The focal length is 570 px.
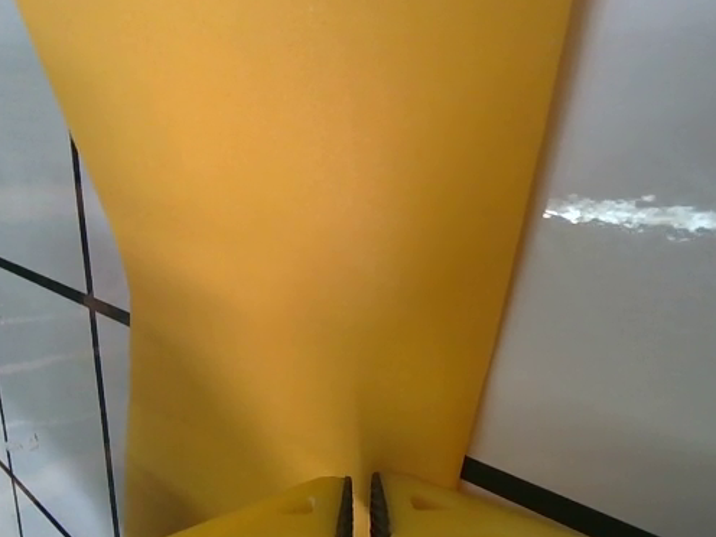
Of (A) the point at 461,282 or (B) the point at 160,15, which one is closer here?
(A) the point at 461,282

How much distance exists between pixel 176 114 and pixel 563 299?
86mm

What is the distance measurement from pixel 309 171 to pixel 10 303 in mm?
163

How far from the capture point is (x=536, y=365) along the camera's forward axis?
0.07 meters

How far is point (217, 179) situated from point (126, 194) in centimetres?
3.6

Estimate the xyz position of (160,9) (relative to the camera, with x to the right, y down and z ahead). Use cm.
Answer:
(-3.8, -5.0, 11.2)

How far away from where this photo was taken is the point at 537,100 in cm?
6.8

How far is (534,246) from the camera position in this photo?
0.07m

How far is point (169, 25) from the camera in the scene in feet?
0.36

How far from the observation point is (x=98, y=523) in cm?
18.2

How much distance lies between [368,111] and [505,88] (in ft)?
0.07

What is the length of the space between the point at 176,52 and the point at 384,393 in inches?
3.00

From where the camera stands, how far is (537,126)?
0.07 metres

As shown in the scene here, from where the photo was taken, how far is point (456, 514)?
0.07 metres

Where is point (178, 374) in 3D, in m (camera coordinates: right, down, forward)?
(-0.043, 0.025, 0.134)

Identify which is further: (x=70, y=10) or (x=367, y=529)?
(x=70, y=10)

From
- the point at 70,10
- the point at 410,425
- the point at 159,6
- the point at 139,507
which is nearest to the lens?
the point at 410,425

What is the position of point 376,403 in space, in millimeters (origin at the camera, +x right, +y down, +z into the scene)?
(3, 23, 95)

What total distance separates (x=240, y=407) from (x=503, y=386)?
65 mm

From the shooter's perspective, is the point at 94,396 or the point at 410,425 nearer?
the point at 410,425

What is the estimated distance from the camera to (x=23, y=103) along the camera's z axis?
0.541 feet

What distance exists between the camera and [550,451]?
2.85 inches

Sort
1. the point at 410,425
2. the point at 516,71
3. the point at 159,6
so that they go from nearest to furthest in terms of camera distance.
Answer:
the point at 516,71 < the point at 410,425 < the point at 159,6
